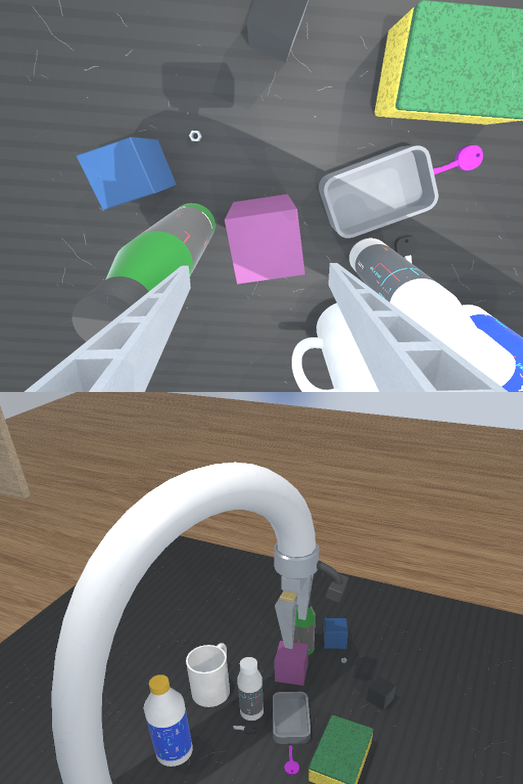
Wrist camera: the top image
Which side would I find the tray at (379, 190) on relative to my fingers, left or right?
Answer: Right, that's it.
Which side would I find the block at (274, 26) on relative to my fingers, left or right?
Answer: Right, that's it.
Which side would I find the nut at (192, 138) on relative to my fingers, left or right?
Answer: Left, that's it.
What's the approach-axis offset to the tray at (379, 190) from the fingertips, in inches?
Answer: Roughly 4.0 in.
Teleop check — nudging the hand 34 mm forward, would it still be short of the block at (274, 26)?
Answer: Yep.
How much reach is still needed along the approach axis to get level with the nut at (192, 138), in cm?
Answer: Still 10.1 cm.
